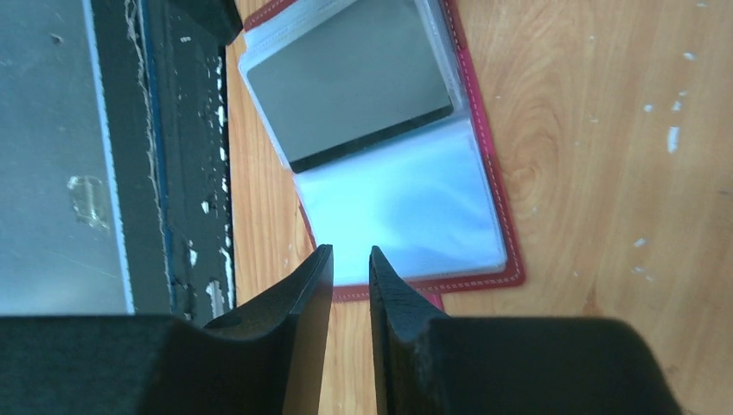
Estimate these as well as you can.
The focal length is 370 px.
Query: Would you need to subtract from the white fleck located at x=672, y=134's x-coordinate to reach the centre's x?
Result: yes
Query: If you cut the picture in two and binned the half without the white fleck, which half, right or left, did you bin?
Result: left
